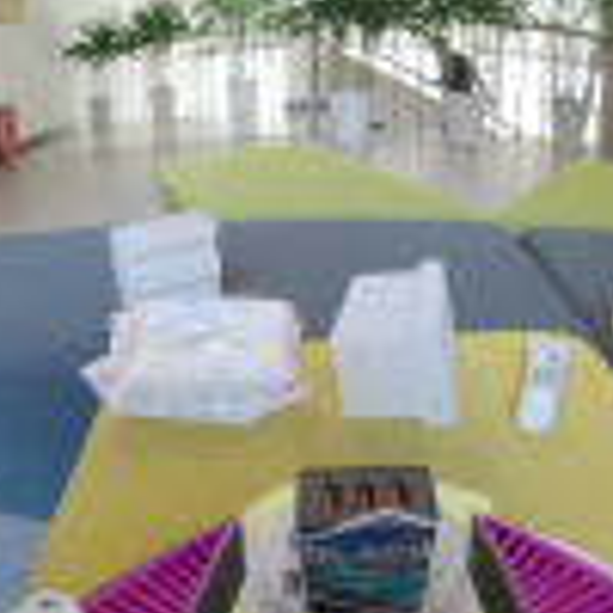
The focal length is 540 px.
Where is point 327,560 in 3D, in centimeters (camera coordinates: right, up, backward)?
(0.6, -8.6, -16.7)

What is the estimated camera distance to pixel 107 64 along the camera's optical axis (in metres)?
5.51

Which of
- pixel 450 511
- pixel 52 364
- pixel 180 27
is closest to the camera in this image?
pixel 450 511

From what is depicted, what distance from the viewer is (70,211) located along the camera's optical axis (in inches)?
108.40

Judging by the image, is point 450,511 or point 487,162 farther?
point 487,162

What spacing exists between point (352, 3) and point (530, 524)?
3.97 meters

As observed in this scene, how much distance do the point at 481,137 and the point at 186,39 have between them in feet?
11.49

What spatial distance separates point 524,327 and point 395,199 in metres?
0.54

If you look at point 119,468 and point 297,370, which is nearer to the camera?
point 119,468

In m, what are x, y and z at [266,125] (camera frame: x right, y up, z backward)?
(-0.402, 1.750, -4.991)

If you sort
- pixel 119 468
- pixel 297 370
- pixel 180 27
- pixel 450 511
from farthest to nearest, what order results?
1. pixel 180 27
2. pixel 297 370
3. pixel 119 468
4. pixel 450 511

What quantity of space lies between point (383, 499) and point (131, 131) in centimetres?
591.3

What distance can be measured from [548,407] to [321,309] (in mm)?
323

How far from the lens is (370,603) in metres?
0.17

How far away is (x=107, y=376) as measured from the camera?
354 mm

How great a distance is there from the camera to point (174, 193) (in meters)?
1.18

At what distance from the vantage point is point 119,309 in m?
0.63

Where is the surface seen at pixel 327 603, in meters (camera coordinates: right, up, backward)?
(0.006, -0.109, -0.176)

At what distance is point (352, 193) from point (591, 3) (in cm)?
398.2

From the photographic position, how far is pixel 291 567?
0.20 metres

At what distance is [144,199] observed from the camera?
288.3 centimetres

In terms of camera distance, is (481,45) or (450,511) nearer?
(450,511)

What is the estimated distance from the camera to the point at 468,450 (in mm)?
325
